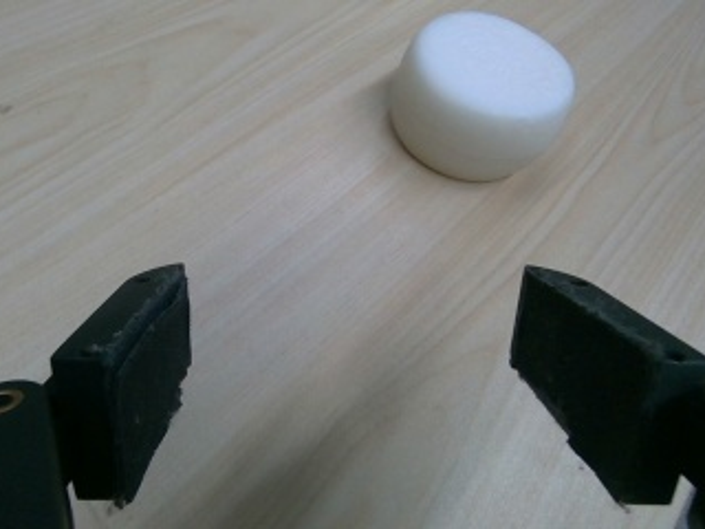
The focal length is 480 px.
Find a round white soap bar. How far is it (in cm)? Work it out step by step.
Location: (481, 95)
Edges: (403, 58), (553, 138)
Size in the image = sqrt((553 - 403)^2 + (138 - 58)^2) = 170 px
Real size ≈ 6.2 cm
Distance from the camera = focal length * real size / size in the image = 480 * 6.2 / 170 = 17.5 cm
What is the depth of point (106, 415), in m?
0.065
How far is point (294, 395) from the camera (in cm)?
14.5
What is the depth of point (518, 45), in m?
0.183
